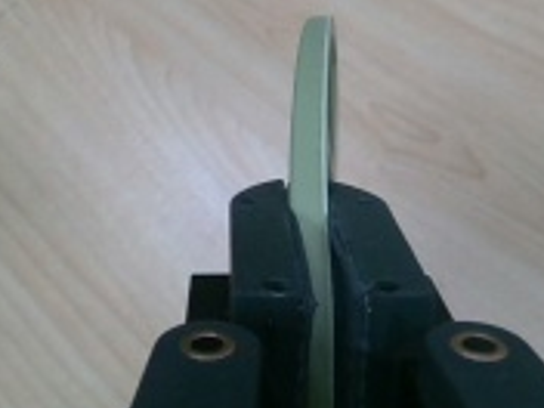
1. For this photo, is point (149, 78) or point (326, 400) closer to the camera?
Point (326, 400).
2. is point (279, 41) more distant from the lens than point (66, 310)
Yes.
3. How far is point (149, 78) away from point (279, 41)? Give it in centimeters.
6.9 centimetres.
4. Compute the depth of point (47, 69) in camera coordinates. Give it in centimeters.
35.4 centimetres.
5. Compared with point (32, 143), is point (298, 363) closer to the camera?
Yes.
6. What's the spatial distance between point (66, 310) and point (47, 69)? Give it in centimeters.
13.8 centimetres.
